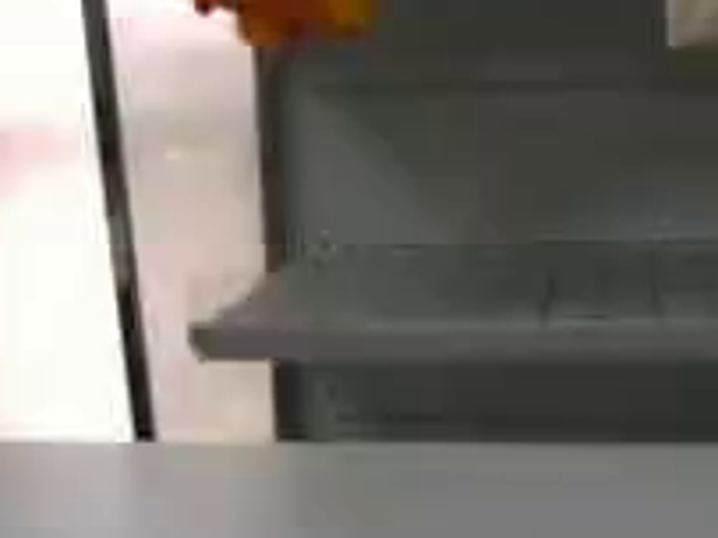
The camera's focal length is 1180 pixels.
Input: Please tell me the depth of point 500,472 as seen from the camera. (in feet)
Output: 1.9
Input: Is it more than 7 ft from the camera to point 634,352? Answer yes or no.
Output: no
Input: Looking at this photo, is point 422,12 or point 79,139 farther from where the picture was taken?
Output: point 79,139
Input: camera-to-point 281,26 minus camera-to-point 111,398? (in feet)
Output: -2.6
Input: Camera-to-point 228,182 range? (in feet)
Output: 5.9
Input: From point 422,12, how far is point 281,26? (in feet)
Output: 1.2
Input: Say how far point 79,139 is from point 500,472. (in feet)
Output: 4.6
